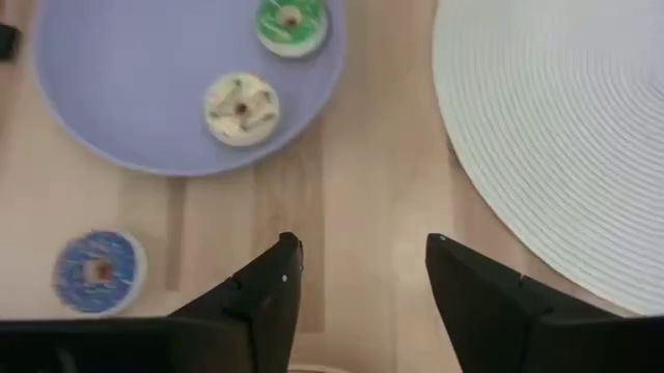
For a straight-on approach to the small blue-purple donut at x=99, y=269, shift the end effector 14 cm left and 5 cm down.
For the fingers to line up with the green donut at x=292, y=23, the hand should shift 4 cm left.
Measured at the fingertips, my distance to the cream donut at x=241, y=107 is 14 cm.
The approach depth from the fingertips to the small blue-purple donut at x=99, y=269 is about 6 cm.
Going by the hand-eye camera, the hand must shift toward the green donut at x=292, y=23 up.
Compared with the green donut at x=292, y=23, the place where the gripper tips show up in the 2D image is lower.
